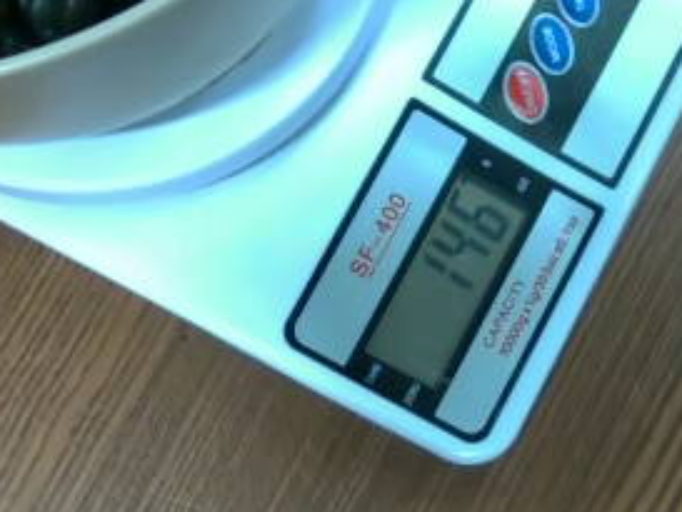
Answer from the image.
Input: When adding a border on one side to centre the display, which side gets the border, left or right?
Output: right
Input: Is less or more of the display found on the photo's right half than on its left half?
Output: more
